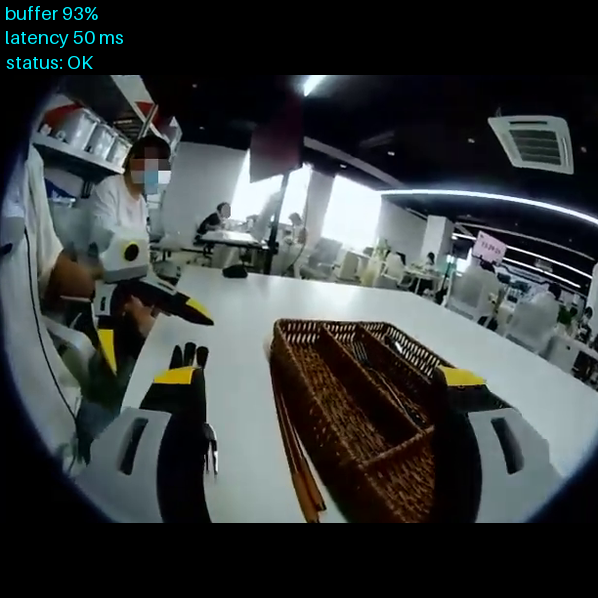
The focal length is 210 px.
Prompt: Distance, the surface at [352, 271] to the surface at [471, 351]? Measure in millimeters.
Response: about 3419 mm

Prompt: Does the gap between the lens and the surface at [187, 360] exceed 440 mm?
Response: no

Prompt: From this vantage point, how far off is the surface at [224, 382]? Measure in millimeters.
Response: about 237 mm

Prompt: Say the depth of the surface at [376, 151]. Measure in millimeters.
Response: about 2552 mm

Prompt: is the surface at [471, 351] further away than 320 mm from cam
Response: yes

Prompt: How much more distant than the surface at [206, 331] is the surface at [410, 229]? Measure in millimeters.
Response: about 4145 mm

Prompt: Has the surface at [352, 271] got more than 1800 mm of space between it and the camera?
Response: yes

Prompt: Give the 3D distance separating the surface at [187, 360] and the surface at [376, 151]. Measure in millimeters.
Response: about 3648 mm

